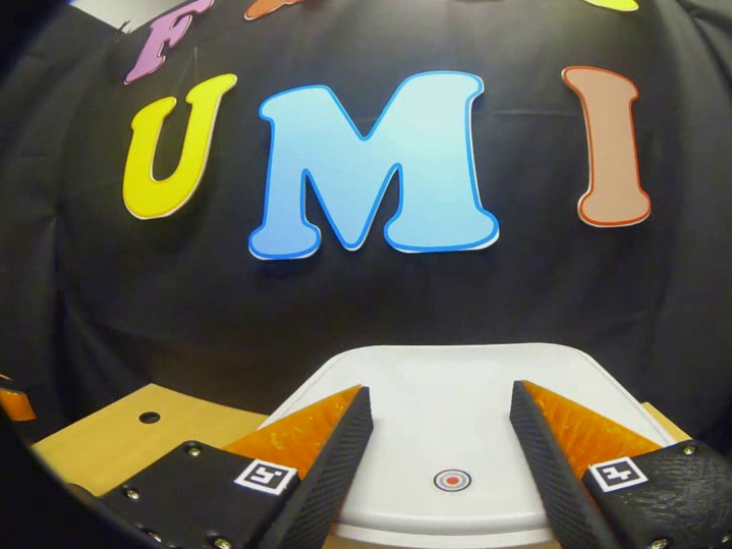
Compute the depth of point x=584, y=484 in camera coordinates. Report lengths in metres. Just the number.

0.056

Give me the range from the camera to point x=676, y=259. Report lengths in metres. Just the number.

0.354

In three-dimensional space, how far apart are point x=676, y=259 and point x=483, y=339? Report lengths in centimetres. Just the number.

37.8

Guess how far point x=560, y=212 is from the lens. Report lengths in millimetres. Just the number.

377

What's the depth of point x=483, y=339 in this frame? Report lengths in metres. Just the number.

0.439

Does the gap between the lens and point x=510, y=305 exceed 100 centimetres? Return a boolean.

false

